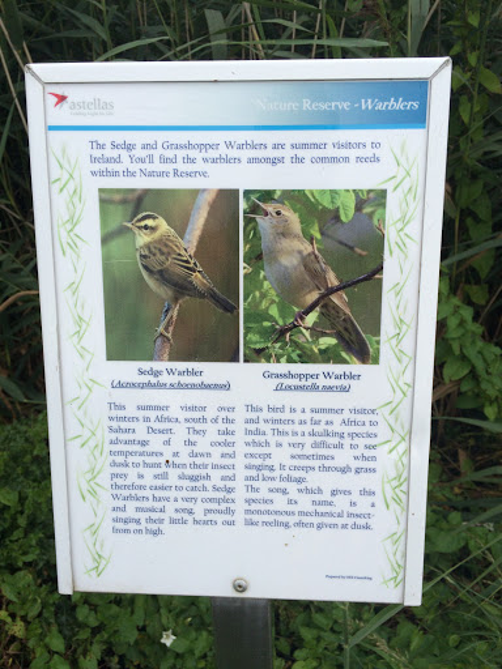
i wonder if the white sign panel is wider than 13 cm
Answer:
Yes.
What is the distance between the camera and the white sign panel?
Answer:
56.6 cm.
